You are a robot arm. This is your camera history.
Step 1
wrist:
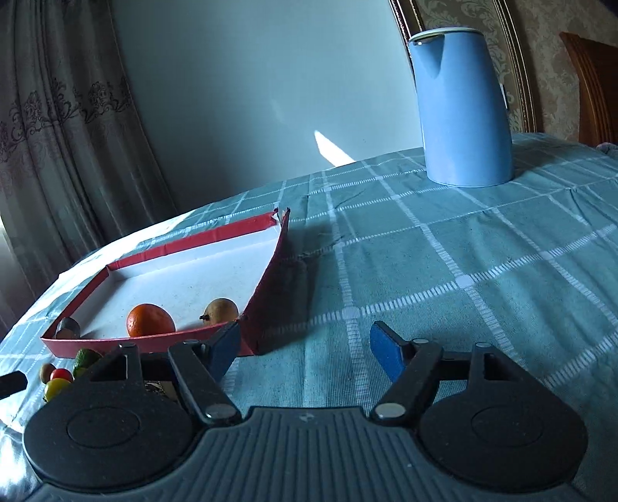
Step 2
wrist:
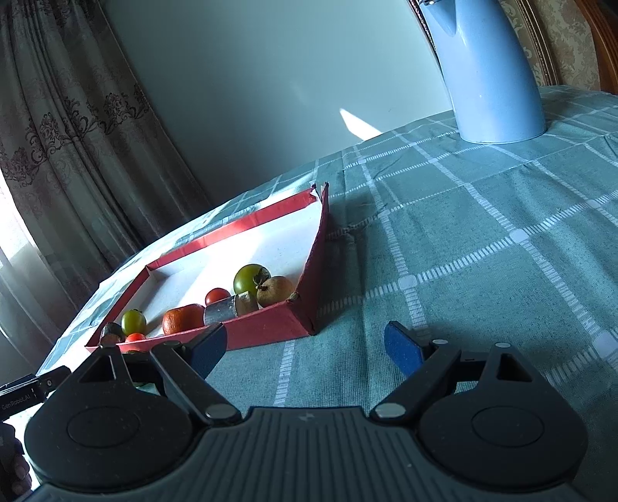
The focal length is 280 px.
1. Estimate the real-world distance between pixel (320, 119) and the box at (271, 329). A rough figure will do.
approximately 993mm
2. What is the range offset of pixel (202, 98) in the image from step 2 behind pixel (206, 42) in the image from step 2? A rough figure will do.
approximately 168mm
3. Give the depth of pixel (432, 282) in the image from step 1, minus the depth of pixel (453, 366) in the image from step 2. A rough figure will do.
130mm
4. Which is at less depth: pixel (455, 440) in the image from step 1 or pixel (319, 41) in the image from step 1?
pixel (455, 440) in the image from step 1
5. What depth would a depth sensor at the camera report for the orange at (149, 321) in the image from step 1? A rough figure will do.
approximately 213mm
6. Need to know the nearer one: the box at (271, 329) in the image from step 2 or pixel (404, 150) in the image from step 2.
the box at (271, 329) in the image from step 2
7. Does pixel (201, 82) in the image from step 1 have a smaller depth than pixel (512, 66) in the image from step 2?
no
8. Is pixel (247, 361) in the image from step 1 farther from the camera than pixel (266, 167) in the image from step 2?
no
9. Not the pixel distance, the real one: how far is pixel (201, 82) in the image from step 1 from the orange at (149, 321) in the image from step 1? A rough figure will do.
approximately 1156mm
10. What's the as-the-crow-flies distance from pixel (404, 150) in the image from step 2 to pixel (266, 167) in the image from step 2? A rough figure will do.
approximately 882mm
